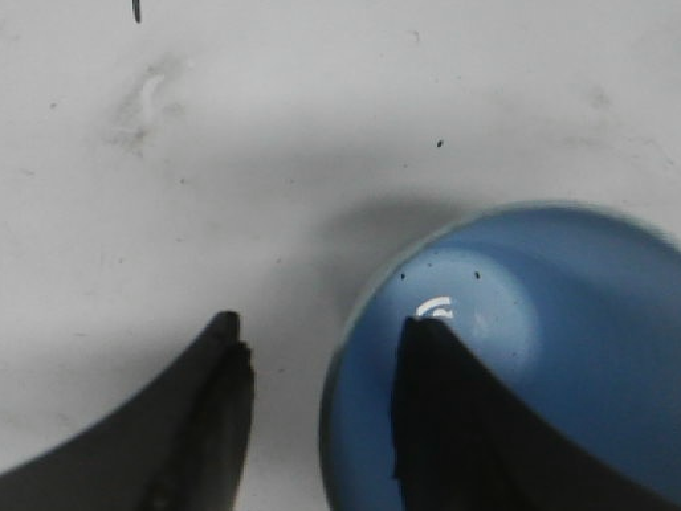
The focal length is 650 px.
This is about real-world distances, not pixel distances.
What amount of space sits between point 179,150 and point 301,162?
3.5 centimetres

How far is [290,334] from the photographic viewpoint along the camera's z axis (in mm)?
190

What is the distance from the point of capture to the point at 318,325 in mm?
190

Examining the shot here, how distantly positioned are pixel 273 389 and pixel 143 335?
40 mm

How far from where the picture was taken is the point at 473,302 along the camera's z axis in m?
0.183

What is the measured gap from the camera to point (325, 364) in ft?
0.625

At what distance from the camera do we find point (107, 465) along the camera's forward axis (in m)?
0.072

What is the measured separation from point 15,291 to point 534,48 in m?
0.165

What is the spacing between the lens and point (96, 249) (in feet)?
0.608

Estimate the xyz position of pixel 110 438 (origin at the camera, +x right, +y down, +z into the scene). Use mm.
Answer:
(-27, 22, 79)

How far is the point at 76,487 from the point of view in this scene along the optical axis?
6.7cm

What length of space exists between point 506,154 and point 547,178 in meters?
0.014

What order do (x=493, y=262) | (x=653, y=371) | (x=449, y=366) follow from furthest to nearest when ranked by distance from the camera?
(x=493, y=262) > (x=653, y=371) > (x=449, y=366)

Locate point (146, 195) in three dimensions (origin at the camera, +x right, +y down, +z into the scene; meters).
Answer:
(-0.056, -0.017, 0.186)

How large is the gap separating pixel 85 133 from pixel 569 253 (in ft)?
0.447

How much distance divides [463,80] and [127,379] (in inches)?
5.11

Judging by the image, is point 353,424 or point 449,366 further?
point 353,424

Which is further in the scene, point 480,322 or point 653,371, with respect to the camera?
point 480,322

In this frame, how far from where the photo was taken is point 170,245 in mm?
187

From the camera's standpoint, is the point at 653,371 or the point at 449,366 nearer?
the point at 449,366

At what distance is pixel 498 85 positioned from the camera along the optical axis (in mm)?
190

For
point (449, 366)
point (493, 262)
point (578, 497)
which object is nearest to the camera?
point (578, 497)

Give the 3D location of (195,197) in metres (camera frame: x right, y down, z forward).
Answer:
(-0.042, -0.017, 0.186)
